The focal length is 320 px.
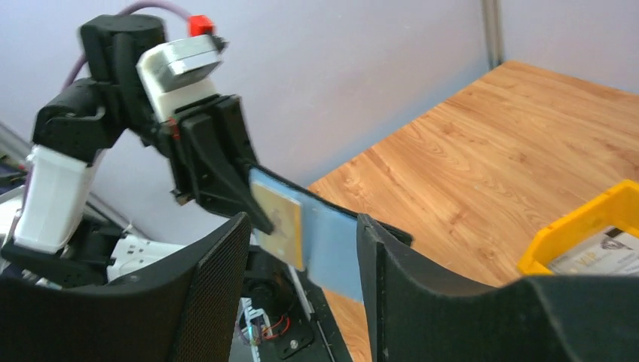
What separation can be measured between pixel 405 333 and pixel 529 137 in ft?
2.355

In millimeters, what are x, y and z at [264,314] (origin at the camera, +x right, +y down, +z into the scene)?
(-98, 258, 615)

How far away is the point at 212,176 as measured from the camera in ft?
0.983

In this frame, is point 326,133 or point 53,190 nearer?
point 53,190

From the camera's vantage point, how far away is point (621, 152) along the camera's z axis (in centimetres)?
54.3

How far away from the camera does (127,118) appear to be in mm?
325

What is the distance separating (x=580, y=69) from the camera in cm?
68.4

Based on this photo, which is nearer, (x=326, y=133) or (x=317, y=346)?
(x=317, y=346)

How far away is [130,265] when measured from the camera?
1.540 ft

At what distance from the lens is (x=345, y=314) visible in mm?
556

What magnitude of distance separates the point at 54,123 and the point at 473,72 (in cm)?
91.6

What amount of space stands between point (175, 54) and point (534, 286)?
0.258 m

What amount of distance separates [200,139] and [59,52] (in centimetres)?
49.7

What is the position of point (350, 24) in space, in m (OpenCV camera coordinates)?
(0.075, -0.338, 0.705)

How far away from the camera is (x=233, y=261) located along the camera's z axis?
0.115 meters

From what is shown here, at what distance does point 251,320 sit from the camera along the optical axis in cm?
62.7

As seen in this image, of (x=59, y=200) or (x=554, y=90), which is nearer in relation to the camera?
(x=59, y=200)

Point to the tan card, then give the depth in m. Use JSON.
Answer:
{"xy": [279, 222], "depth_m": 0.291}

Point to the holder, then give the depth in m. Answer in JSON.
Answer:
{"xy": [331, 245], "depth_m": 0.270}
